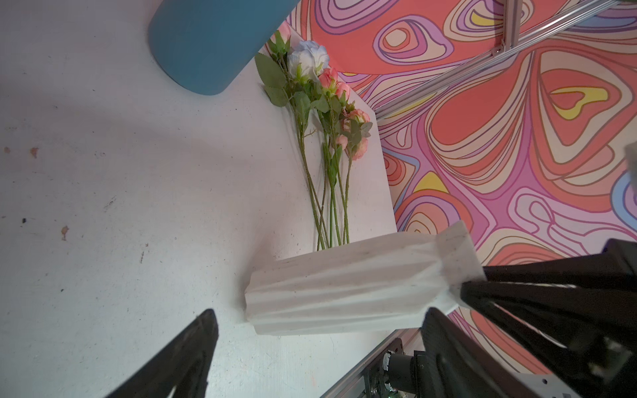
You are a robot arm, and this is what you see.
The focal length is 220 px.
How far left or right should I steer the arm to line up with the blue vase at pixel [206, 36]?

Left 0.117 m.

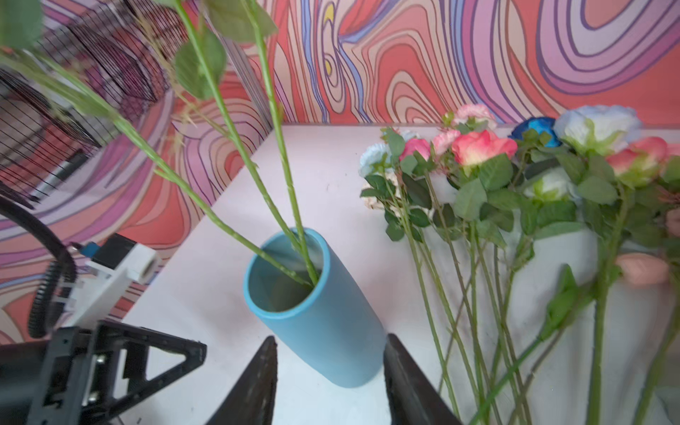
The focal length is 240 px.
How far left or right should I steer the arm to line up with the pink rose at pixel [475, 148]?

Right 0.229 m.

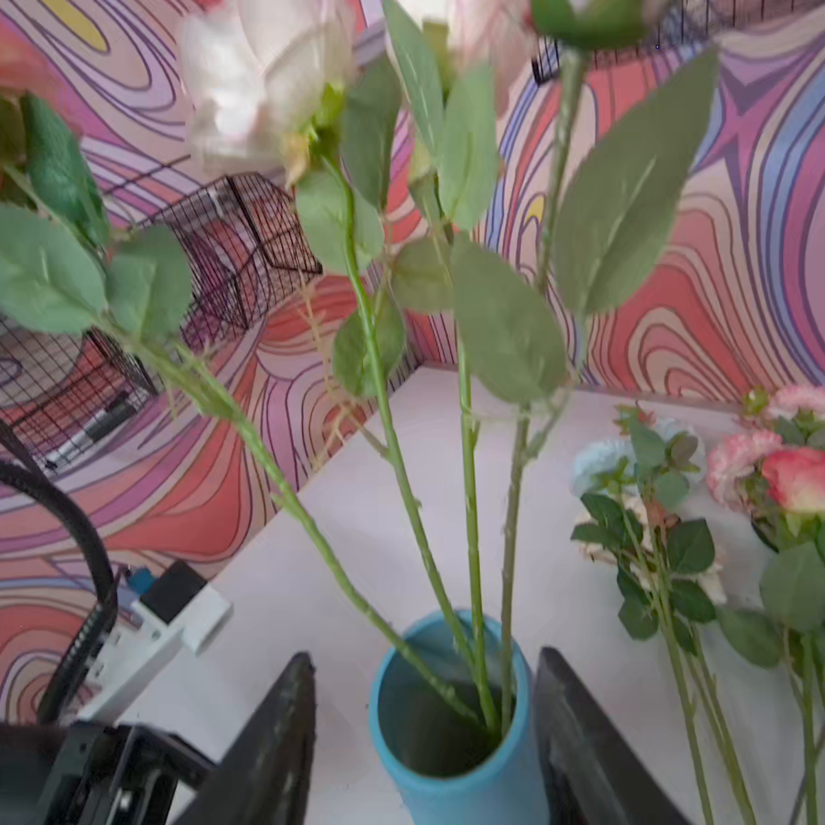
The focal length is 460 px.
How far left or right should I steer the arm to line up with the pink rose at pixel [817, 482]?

Right 0.313 m.

